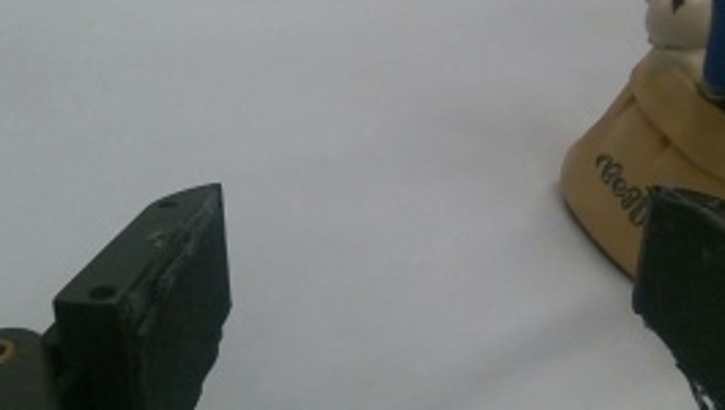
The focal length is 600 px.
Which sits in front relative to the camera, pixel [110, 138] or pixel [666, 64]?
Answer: Of pixel [110, 138] and pixel [666, 64], the lower depth value goes to pixel [666, 64].
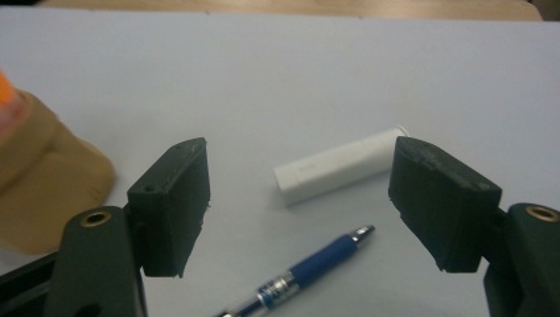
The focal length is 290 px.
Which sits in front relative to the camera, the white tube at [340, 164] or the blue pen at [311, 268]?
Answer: Of the white tube at [340, 164] and the blue pen at [311, 268], the lower depth value goes to the blue pen.
